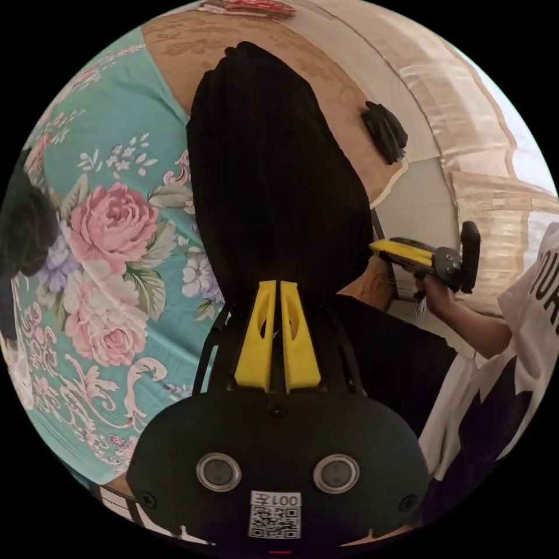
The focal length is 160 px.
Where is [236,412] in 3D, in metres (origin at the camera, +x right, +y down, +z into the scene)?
(-0.016, 0.044, 0.045)

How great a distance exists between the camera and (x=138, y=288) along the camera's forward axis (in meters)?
0.174

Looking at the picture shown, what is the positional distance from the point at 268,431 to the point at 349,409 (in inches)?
1.15

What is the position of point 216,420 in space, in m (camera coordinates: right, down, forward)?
(-0.023, 0.047, 0.042)

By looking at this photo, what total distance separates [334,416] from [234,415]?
0.034 metres

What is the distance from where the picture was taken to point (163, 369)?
19.1 centimetres

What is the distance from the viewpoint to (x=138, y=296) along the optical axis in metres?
0.174

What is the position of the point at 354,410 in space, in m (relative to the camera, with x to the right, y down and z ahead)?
(0.026, 0.045, 0.045)

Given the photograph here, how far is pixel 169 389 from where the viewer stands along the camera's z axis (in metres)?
0.196

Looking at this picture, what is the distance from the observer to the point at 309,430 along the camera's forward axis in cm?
4.0

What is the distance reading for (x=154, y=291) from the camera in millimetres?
189

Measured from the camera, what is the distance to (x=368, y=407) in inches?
1.79

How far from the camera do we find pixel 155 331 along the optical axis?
0.187m

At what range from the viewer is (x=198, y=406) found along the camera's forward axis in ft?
0.149
